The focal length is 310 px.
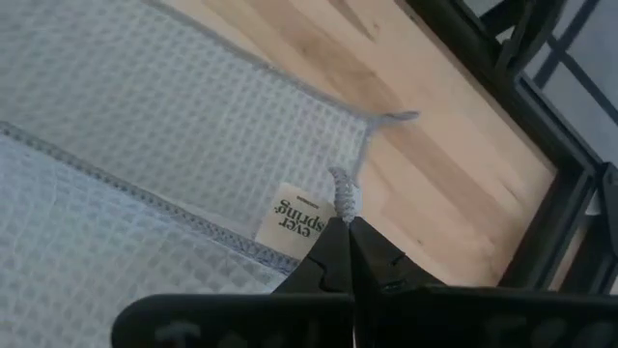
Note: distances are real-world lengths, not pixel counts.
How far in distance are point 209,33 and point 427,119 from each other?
163 millimetres

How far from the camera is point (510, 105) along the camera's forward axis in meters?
0.252

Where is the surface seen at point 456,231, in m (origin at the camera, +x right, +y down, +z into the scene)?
(0.109, 0.041, 0.231)

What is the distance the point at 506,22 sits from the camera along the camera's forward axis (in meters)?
0.253

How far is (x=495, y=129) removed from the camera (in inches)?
9.96

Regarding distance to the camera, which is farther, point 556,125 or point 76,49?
point 556,125

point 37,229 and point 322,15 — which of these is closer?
point 37,229

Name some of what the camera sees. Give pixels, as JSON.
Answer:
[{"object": "white label", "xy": [289, 221]}]

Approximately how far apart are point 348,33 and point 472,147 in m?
0.130

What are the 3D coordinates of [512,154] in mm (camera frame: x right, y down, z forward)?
(167, -18, 255)

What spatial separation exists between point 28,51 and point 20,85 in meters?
0.019

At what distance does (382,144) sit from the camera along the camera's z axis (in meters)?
0.220

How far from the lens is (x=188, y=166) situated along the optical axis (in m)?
0.179

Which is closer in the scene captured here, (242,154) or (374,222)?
(242,154)

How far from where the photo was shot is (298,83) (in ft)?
0.676

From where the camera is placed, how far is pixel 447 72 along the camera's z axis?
0.244 metres

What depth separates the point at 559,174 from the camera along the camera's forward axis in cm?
26.5

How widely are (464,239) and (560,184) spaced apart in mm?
107
